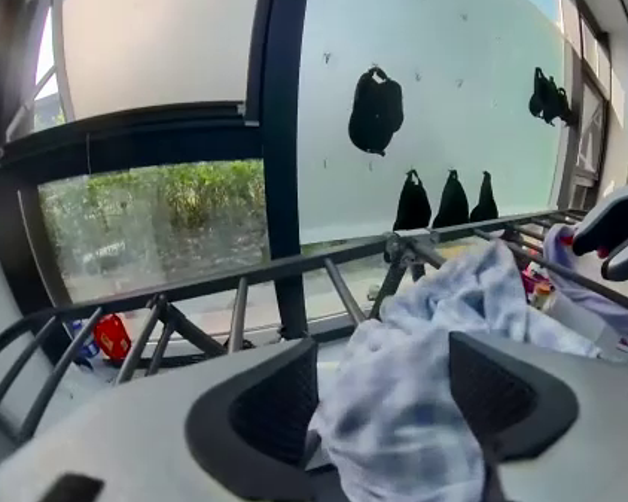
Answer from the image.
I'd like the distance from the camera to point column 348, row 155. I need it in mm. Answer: About 623 mm.
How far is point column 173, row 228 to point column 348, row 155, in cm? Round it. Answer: About 55 cm.
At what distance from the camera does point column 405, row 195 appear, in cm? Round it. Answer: About 69 cm.
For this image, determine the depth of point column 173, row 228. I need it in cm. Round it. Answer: About 64 cm.
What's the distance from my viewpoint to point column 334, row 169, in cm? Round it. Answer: About 63 cm.
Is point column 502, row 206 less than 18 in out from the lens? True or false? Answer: False.
